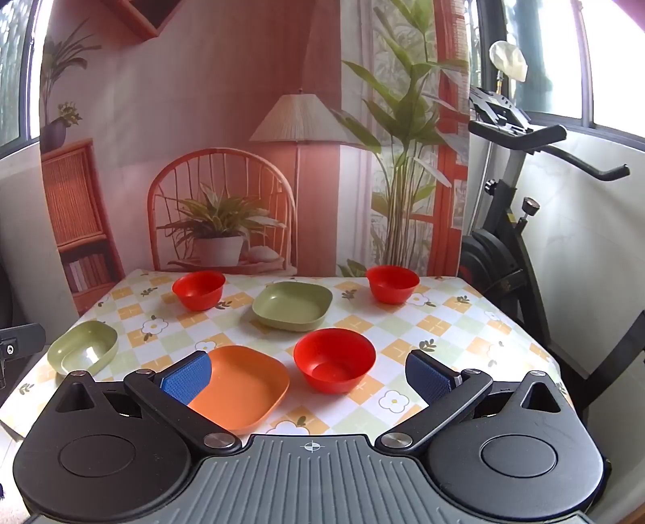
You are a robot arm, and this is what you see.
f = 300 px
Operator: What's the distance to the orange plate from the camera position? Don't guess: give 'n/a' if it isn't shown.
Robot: Close to 0.422 metres.
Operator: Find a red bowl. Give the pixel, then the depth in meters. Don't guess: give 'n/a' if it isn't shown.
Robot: x=334, y=358, 0.470 metres
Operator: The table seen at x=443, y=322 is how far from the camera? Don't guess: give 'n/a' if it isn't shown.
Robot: Looks like 0.564 metres.
